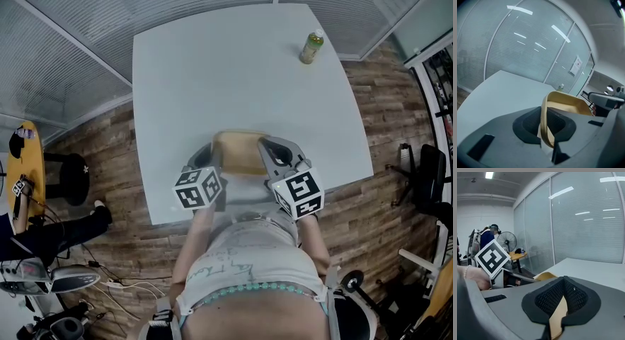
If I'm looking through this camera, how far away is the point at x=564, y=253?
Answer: 101.7 cm
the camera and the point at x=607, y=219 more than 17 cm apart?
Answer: yes
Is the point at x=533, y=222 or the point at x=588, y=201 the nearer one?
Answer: the point at x=588, y=201
